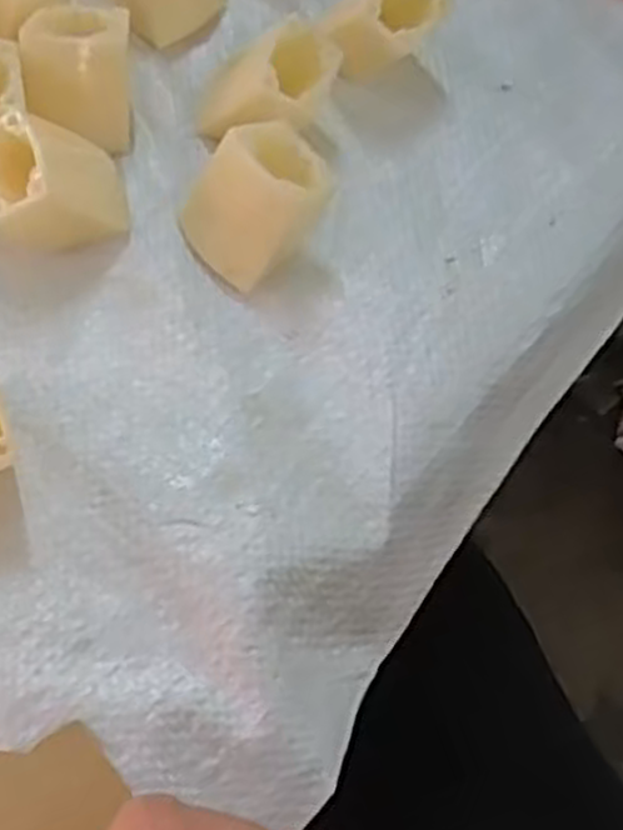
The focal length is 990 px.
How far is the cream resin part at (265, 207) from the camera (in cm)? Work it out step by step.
Edge pixels: (307, 141), (203, 262)
Physical size ≈ 5.2 cm
Size in the image = sqrt((307 - 203)^2 + (262 - 141)^2) = 160 px
Distance = focal length * physical size / size in the image = 990 * 5.2 / 160 = 32.2 cm
